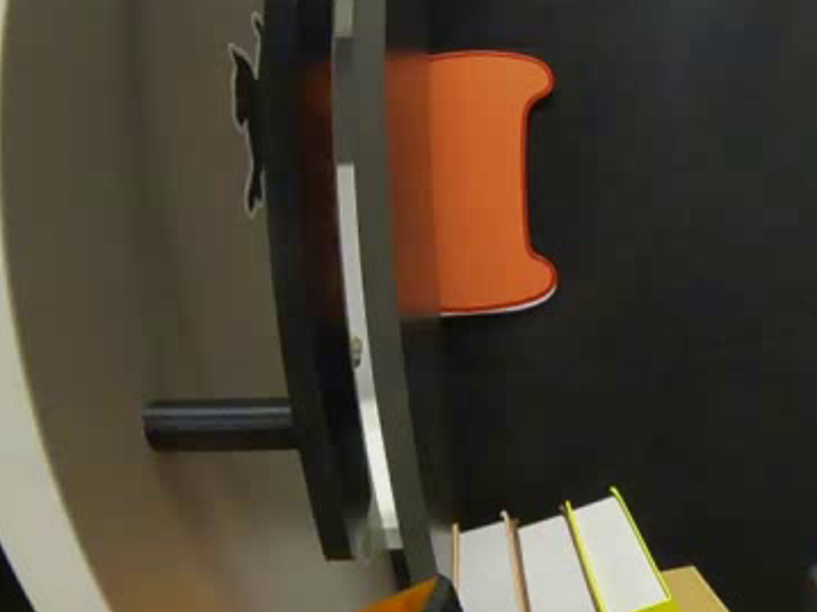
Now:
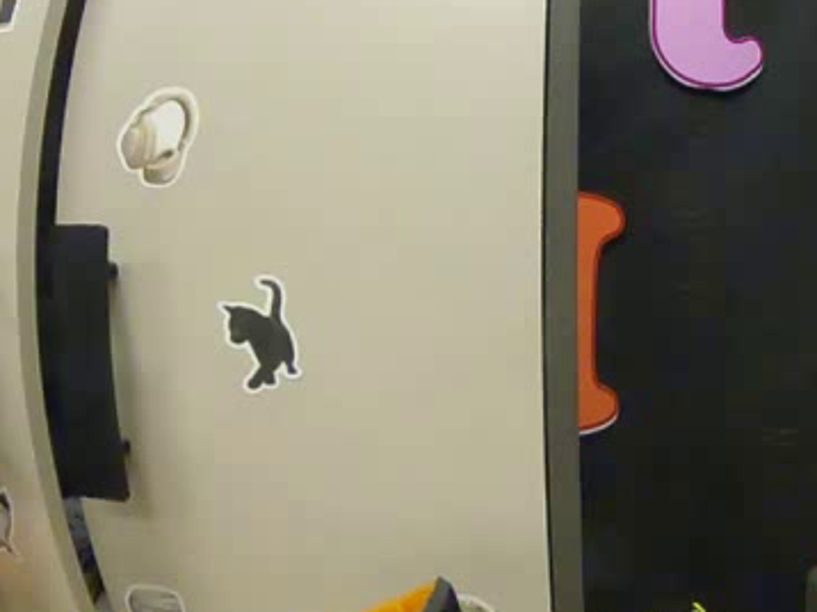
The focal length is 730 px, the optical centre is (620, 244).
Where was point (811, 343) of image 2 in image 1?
[761, 213]
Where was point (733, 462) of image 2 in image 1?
[680, 346]
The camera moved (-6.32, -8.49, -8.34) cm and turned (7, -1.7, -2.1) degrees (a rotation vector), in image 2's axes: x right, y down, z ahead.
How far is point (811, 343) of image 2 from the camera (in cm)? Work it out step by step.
In image 1: (761, 213)
Lens distortion: too large to triangulate
Depth by eye ≈ 101.0 cm
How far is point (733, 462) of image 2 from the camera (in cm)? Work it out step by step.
In image 1: (680, 346)
Lens distortion: too large to triangulate
Depth by eye ≈ 96.5 cm
